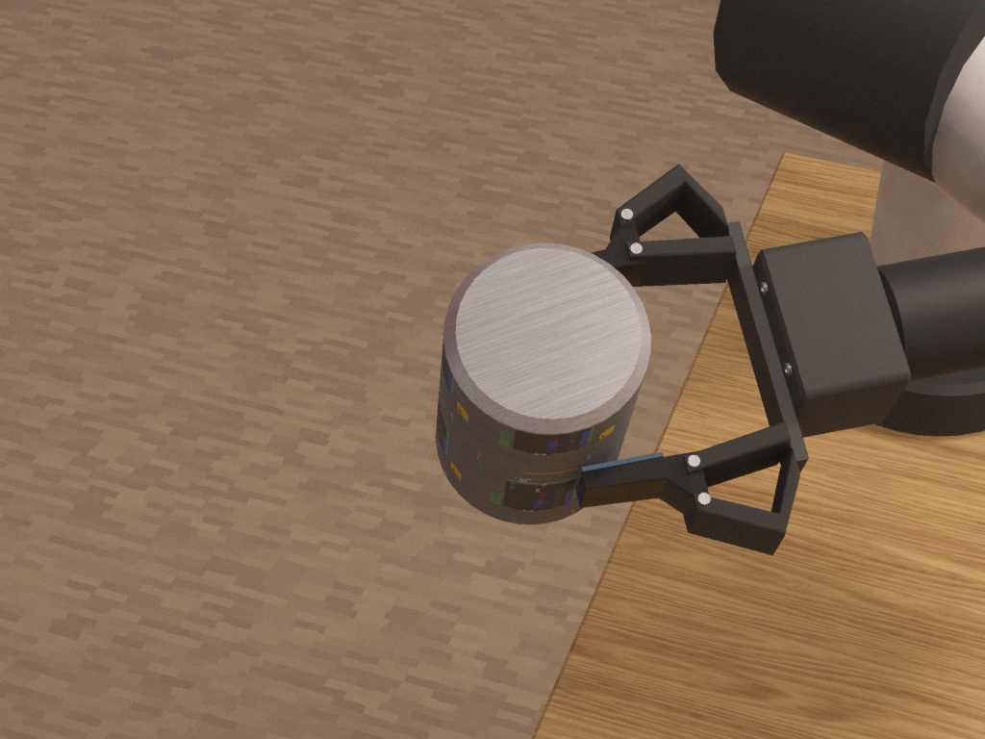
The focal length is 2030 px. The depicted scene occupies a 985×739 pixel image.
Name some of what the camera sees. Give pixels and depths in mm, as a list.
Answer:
- can [537,378]: 711 mm

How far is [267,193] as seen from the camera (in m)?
2.65

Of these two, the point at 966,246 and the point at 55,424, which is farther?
the point at 55,424

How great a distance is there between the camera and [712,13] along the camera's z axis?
9.848 feet

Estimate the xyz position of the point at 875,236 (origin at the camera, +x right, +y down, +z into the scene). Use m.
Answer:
(0.192, -0.067, 1.015)

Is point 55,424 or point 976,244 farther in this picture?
point 55,424

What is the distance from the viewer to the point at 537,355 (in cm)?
71.5

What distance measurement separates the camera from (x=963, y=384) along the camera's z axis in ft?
3.31

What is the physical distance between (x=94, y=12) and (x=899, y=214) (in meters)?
2.20

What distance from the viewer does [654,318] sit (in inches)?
96.97

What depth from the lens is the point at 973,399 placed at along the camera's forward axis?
101.2cm

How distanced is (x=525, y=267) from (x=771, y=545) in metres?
0.14

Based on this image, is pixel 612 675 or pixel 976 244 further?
pixel 976 244

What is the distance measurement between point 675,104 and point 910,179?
1869 millimetres

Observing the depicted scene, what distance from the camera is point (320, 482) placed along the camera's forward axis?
2.24 metres

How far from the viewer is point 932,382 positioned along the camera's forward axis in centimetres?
101.0

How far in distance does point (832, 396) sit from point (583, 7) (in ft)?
7.63

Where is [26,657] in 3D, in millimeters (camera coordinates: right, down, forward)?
(-470, 290, 2046)
